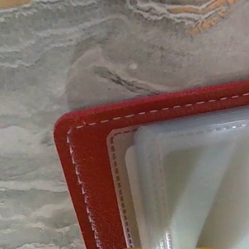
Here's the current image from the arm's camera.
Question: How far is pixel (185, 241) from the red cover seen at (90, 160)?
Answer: 3.6 cm.

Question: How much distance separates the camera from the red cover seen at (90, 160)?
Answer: 8.4 cm.

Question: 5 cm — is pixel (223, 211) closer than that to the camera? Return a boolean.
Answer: False

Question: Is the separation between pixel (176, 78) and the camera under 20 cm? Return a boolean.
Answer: True

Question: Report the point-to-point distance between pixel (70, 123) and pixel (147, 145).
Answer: 1.9 cm.

